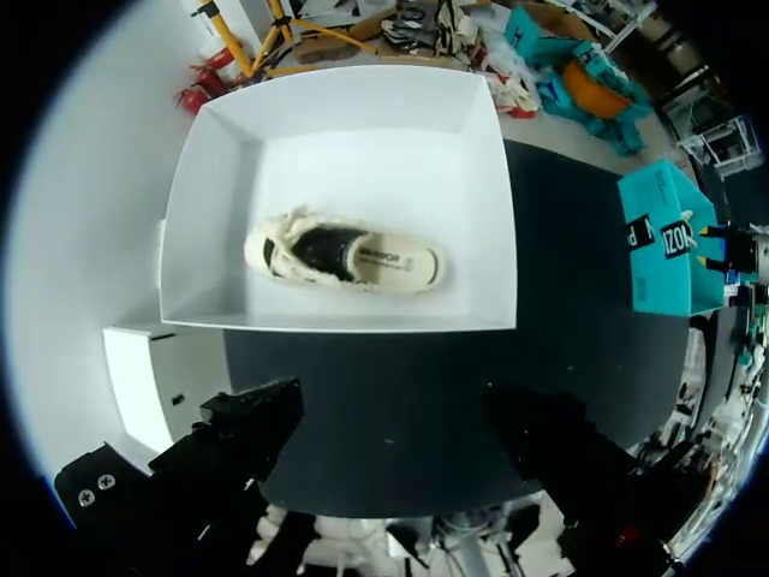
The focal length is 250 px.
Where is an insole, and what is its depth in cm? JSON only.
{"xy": [397, 263], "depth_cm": 31.2}
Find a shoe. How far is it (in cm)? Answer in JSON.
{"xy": [294, 247], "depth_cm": 27.7}
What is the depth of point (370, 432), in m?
0.35
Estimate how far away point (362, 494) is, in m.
0.35
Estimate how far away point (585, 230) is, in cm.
35.2
